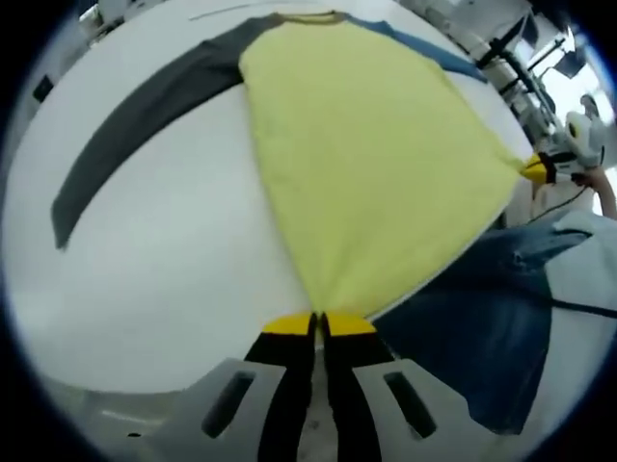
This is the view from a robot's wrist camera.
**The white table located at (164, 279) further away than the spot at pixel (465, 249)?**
no

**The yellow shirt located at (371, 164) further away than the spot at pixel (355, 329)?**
yes

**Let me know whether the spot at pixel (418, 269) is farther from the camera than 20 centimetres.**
no

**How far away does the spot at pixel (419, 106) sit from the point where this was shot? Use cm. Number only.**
19.1

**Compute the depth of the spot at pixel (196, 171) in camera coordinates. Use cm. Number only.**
13.6

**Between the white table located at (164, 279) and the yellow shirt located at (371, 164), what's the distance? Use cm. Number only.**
18.5

